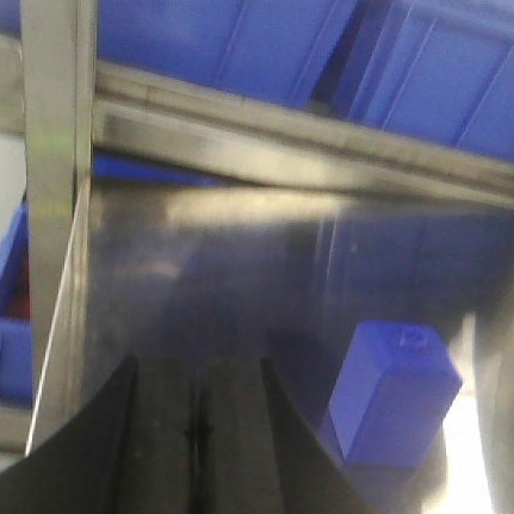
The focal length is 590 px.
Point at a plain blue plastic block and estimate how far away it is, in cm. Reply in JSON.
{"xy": [397, 386], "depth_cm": 30.0}
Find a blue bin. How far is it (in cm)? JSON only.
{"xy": [471, 76], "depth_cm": 66.3}
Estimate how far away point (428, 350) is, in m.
0.307
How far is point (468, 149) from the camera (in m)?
0.711
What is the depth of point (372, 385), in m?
0.304
